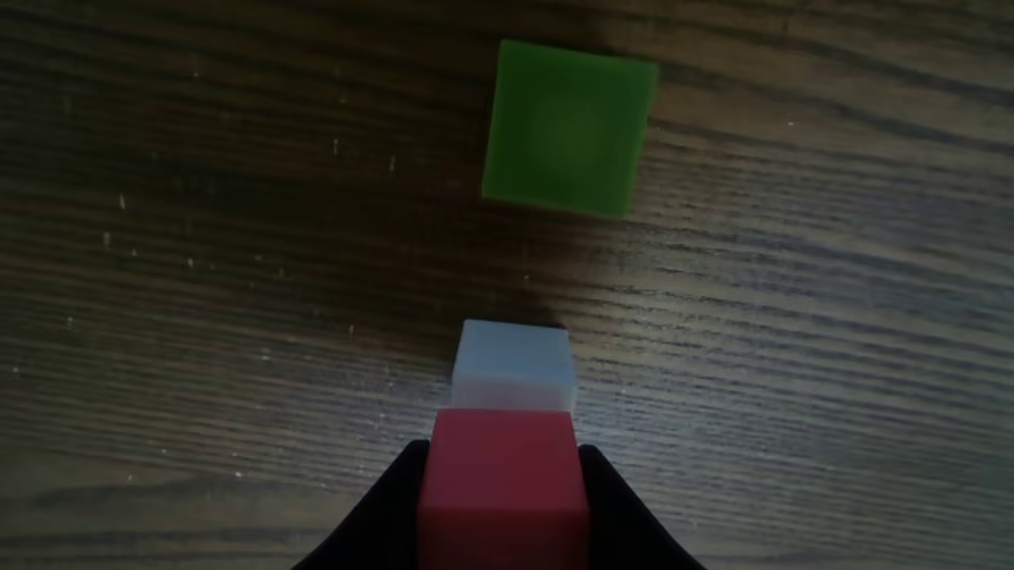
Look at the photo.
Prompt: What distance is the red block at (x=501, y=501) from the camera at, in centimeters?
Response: 7.8

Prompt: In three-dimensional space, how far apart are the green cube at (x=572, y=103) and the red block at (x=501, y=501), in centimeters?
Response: 6.4

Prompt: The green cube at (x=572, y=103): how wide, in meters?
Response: 0.025

